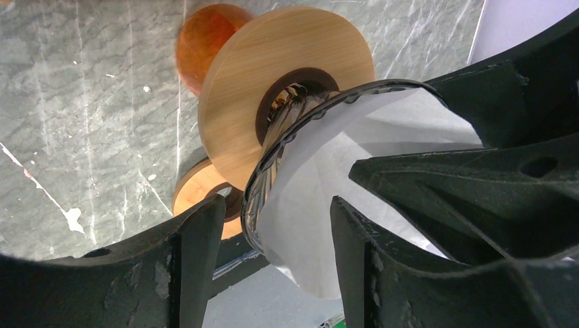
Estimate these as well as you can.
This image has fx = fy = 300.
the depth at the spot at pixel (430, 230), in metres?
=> 0.138 metres.
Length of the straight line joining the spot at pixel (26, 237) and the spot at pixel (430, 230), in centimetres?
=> 34.7 centimetres.
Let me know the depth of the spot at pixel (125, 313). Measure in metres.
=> 0.062 metres.
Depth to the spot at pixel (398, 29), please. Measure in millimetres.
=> 375 millimetres.
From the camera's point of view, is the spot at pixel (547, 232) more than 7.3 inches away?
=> No.
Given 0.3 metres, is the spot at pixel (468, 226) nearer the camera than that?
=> Yes.
